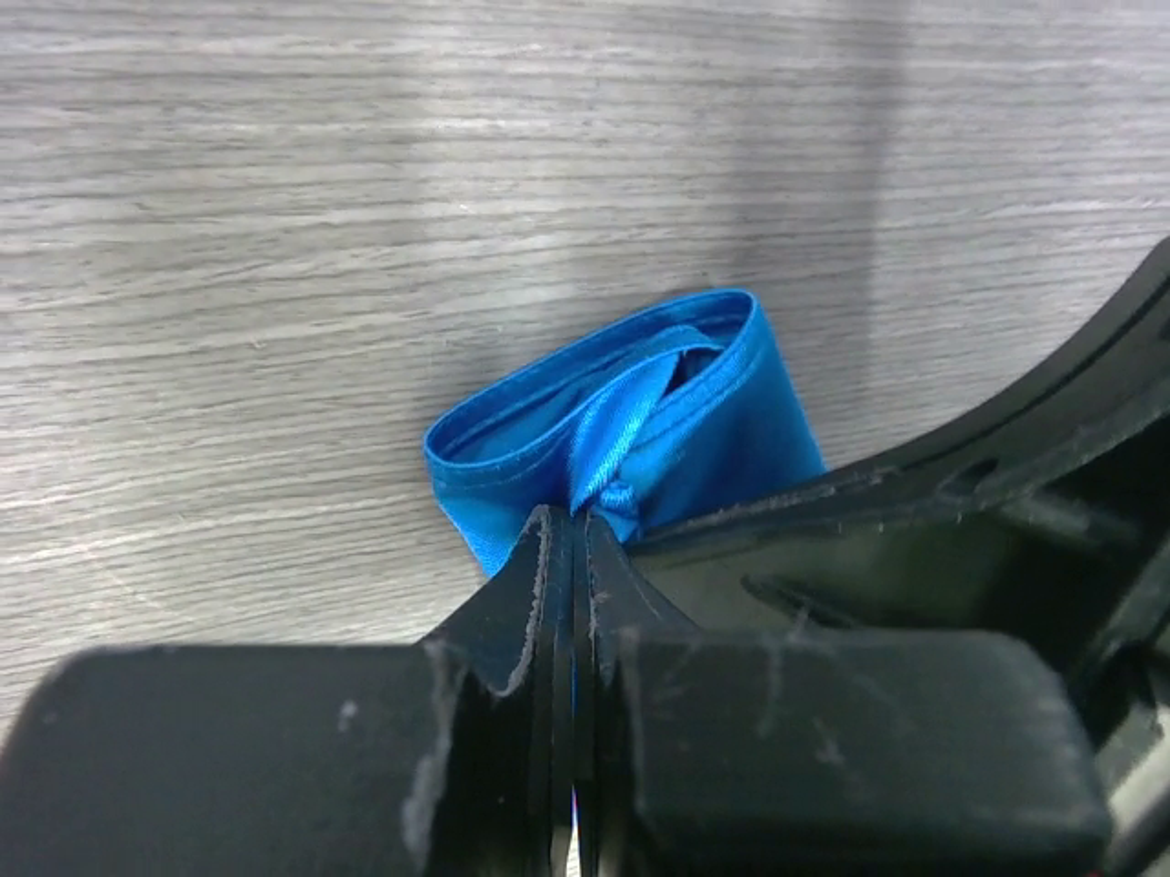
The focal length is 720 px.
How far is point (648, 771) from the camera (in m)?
0.03
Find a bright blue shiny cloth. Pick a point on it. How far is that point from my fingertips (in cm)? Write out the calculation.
Where the fingertips would meet: pixel (570, 530), depth ≈ 14.9 cm
Bright blue shiny cloth: pixel (664, 419), depth ≈ 14.9 cm
Forward = object depth - fingertip depth = 14.9 - 14.9 = 0.0 cm
Right of the fingertips ≈ 1.9 cm
Down from the fingertips ≈ -2.3 cm
Straight-line distance = √(forward² + right² + down²) = √(0.0² + 1.9² + (-2.3)²) = 3.0 cm
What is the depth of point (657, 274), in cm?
16.2
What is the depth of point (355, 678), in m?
0.03
